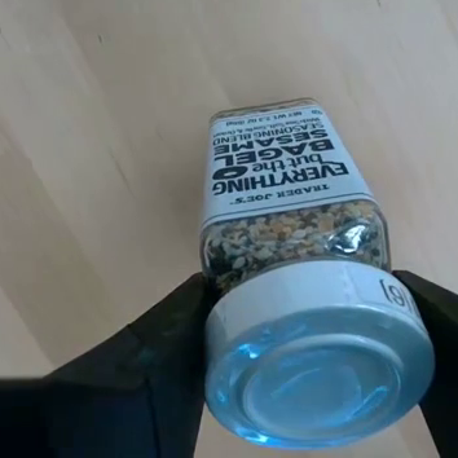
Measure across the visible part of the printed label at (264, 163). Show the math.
Physical span: about 3.9 cm
Edge pixels: (208, 173), (346, 151)
Span in the image = sqrt((346 - 208)^2 + (173 - 151)^2) = 140 px
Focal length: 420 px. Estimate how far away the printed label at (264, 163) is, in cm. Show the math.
Distance = focal length * physical span / span in the image = 420 * 3.9 / 140 = 11.7 cm
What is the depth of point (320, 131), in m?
0.128
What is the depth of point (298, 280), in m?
0.078
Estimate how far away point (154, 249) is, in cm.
19.6
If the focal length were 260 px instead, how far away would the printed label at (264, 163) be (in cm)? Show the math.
Distance = focal length * physical span / span in the image = 260 * 3.9 / 140 = 7.2 cm
